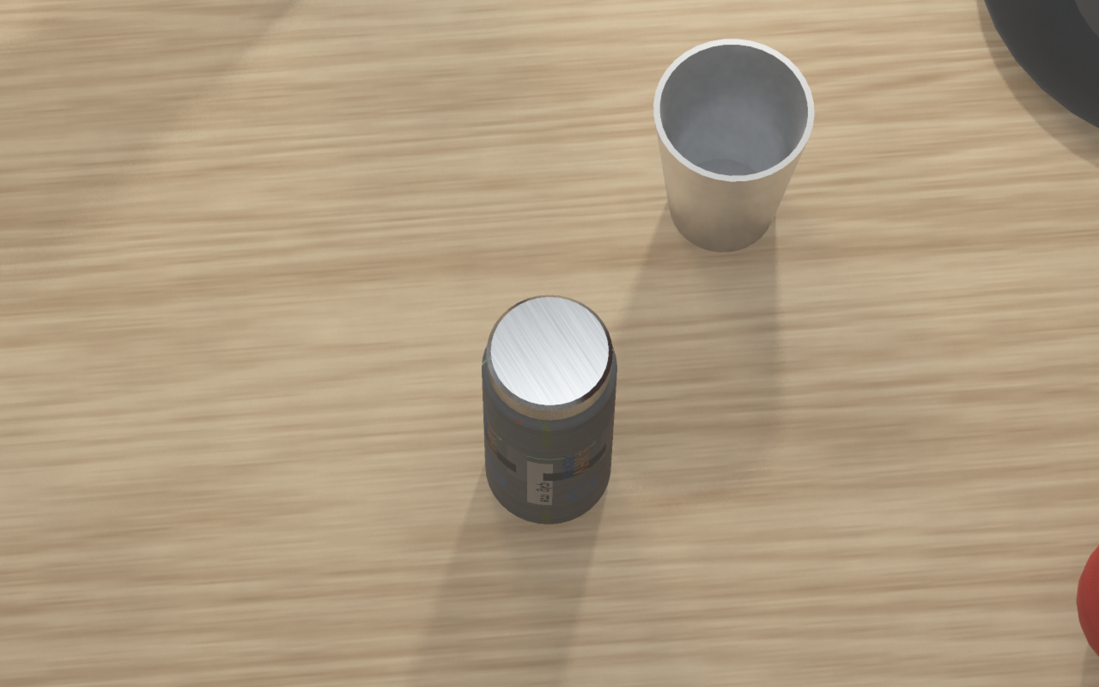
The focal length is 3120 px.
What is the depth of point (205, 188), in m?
1.595
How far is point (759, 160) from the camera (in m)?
1.585
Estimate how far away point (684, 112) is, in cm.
154.8
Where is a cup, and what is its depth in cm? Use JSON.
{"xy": [730, 134], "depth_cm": 157.9}
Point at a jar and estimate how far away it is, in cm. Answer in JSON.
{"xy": [549, 409], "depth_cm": 139.0}
